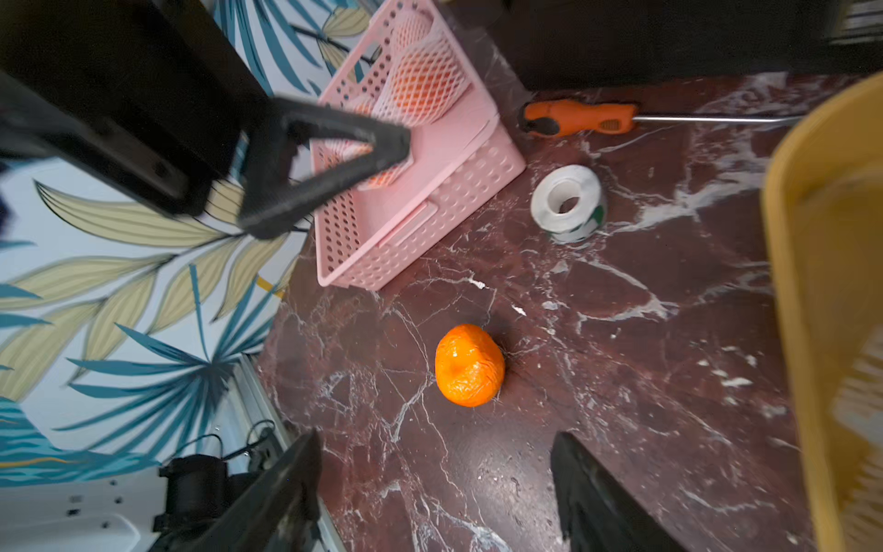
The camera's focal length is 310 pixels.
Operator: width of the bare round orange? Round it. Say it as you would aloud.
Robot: six centimetres
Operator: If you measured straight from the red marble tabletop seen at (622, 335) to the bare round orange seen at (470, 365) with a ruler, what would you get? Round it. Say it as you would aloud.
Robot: eleven centimetres
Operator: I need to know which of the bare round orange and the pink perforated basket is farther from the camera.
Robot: the pink perforated basket
